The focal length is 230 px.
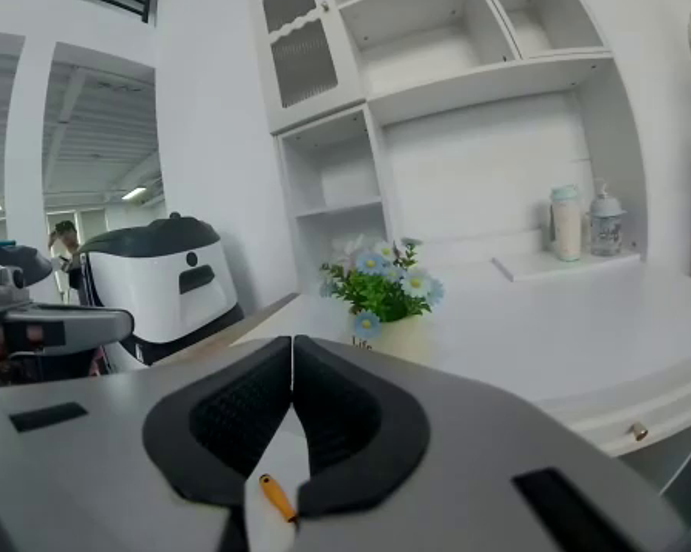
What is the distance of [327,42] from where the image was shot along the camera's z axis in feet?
1.445

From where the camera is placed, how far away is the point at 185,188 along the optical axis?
1105mm

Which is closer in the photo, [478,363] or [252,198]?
[478,363]

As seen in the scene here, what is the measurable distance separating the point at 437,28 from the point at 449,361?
971 millimetres

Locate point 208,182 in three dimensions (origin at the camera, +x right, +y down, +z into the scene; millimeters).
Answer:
(-712, -479, 1019)

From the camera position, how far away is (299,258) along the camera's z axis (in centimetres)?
68.6

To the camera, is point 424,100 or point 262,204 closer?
point 424,100

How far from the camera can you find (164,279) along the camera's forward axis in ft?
2.023

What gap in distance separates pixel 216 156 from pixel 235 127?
192mm

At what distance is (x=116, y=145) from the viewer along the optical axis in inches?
81.03

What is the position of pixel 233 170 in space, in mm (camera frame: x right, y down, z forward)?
(-523, -495, 941)

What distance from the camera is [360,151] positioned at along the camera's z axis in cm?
75.5

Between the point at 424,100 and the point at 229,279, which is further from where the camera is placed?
the point at 229,279

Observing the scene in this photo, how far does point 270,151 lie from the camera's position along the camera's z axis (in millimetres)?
845

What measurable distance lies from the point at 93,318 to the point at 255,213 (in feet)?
3.055

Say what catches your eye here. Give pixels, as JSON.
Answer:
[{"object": "orange handle", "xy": [273, 497]}]

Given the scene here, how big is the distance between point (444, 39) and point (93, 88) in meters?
2.860

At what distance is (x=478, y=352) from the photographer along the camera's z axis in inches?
13.89
